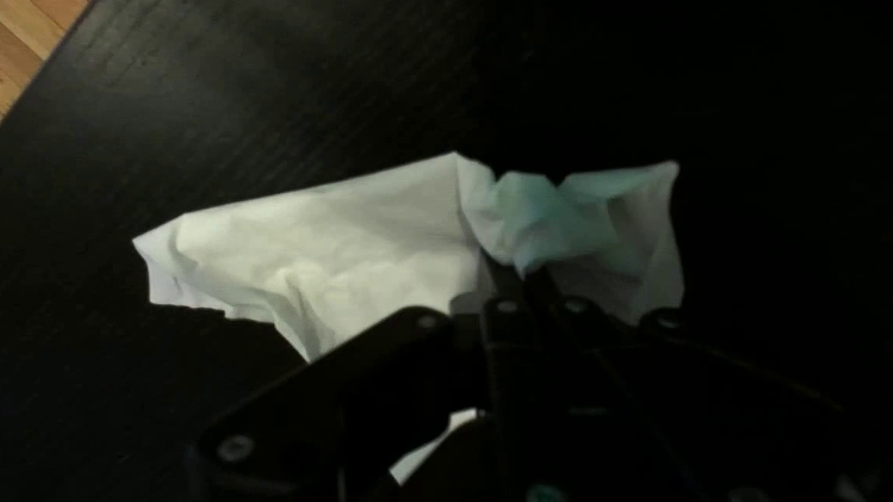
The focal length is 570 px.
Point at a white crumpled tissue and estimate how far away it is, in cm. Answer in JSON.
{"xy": [360, 239], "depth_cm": 17.6}
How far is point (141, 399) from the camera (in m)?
0.21
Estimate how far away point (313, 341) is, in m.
0.19
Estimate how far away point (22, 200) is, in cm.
18.6
